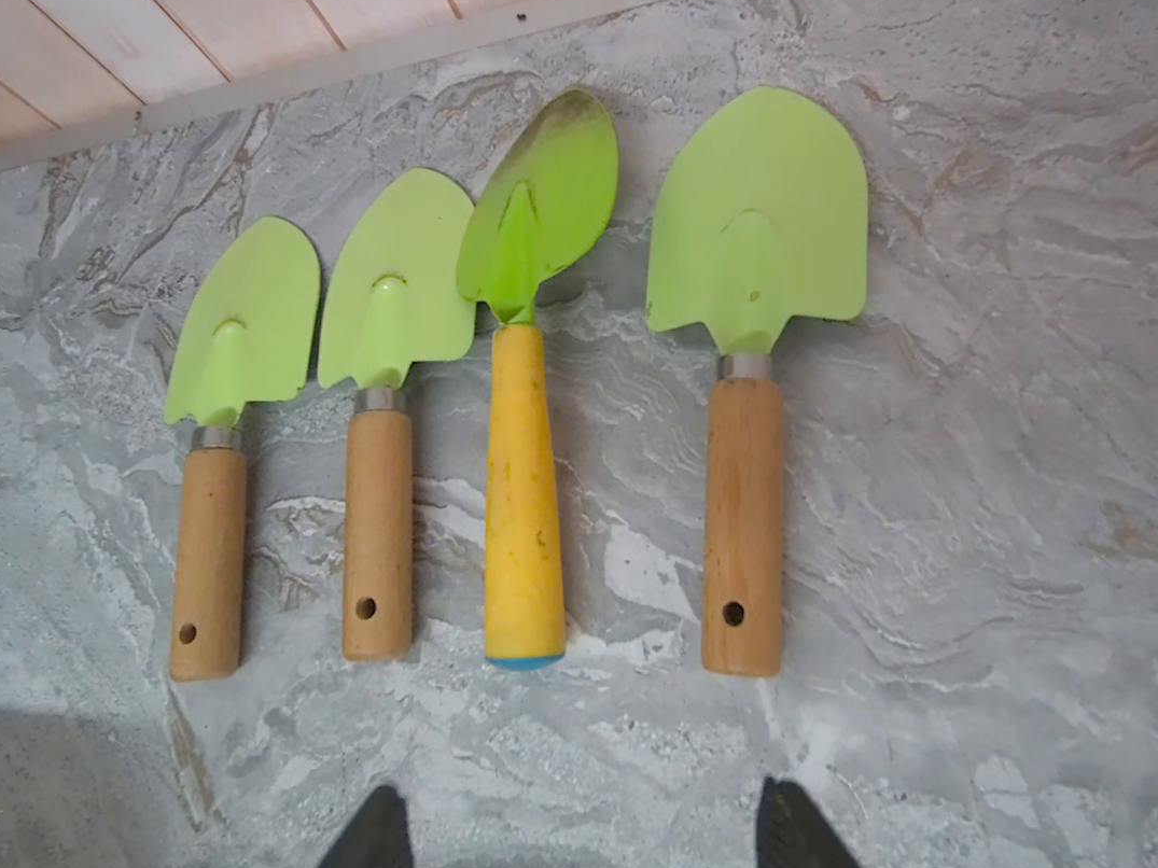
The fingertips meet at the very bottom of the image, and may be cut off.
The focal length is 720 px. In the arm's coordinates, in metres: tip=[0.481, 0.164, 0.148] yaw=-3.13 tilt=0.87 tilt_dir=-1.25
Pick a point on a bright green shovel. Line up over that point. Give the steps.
Bright green shovel: pixel (757, 254)
Where the gripper would land: (745, 761)
Offset right in the picture ≈ 0.017 m
Offset up in the picture ≈ 0.142 m
Picture right, in the arm's axes = (cos(yaw), sin(yaw)) = (cos(-3.13), sin(-3.13)) = (-1.000, -0.012)
Picture up, in the arm's axes = (-sin(yaw), cos(yaw)) = (0.012, -1.000)
Move = offset right × picture right + offset up × picture up = 0.017 × (-1.000, -0.012) + 0.142 × (0.012, -1.000) = (-0.015, -0.142) m
New position = tip + move = (0.481, 0.164) + (-0.015, -0.142) = (0.466, 0.022) m
Distance to move = √((-0.015)² + (-0.142)²) = 0.143 m
Lined up before moving (within 0.02 m)? 0.143 ≥ 0.02, so no
